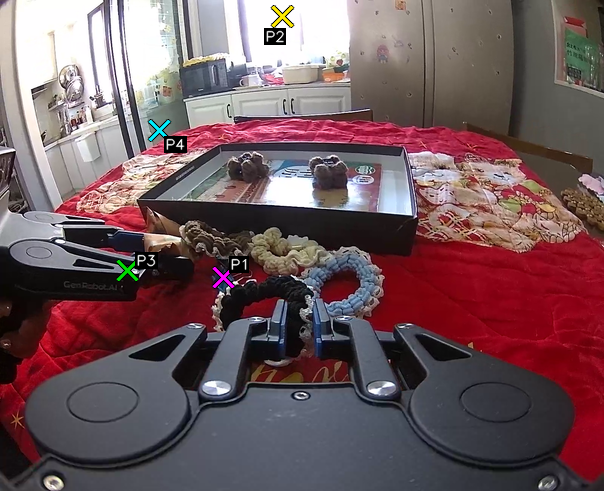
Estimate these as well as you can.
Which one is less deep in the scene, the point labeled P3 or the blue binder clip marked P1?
the point labeled P3
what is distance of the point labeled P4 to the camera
202.6 cm
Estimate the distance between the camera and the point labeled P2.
181.3 cm
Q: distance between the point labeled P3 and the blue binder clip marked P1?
9.4 cm
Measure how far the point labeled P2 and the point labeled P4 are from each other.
141.0 cm
